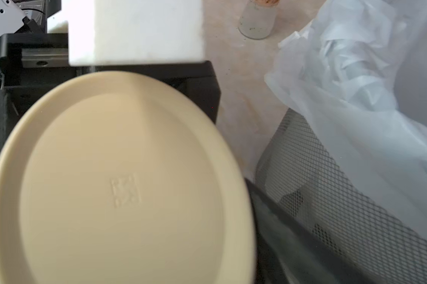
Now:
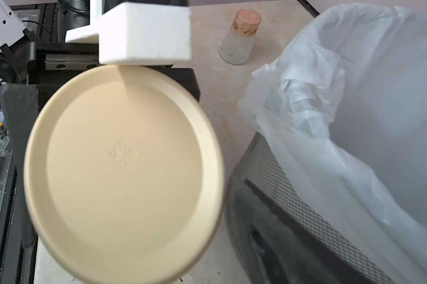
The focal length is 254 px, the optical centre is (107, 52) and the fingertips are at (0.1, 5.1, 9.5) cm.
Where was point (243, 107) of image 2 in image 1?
[272, 81]
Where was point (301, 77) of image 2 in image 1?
[349, 35]
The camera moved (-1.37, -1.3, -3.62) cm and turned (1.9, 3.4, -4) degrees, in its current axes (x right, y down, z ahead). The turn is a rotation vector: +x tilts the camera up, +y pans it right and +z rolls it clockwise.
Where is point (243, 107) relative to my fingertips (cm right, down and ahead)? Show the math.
Same point in image 1: (272, 81)
Lens distortion: small
With the camera's turn undone = (272, 81) rotated by (-1.9, -3.4, 4) degrees = (249, 99)
Shift in y = 99 - 107 = -8 px, too small to triangulate
Depth ≈ 29.0 cm
Right of the camera ≈ 15.6 cm
Down from the camera ≈ 5.9 cm
Offset = (right, down, depth) - fingertips = (15.6, 5.9, 29.0) - (0.1, 5.1, 9.5) = (15.5, 0.8, 19.5) cm
Between the fingers? no
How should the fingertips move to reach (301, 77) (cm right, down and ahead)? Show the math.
Same point in image 1: (349, 35)
Lens distortion: small
With the camera's turn undone = (349, 35) rotated by (-1.9, -3.4, 4) degrees = (322, 60)
Shift in x = 322 - 301 = 21 px
Pixels from centre = 322 - 107 = 215 px
Depth = (focal length · move right - pixels from centre · move ahead) / shift = (254 · (-1.37) - 215 · (-3.62)) / 21 = (-347.98 - (-778.3)) / 21 = 430.32 / 21 = 20.5 cm
Right of the camera = (x - centre x) · depth / focal length = (301 - 107) · 20.5 / 254 = 15.7 cm
Down from the camera = (y - centre y) · depth / focal length = (77 - 52) · 20.5 / 254 = 2.0 cm
Offset = (right, down, depth) - fingertips = (15.7, 2.0, 20.5) - (0.1, 5.1, 9.5) = (15.6, -3.1, 11.0) cm
Between the fingers? no
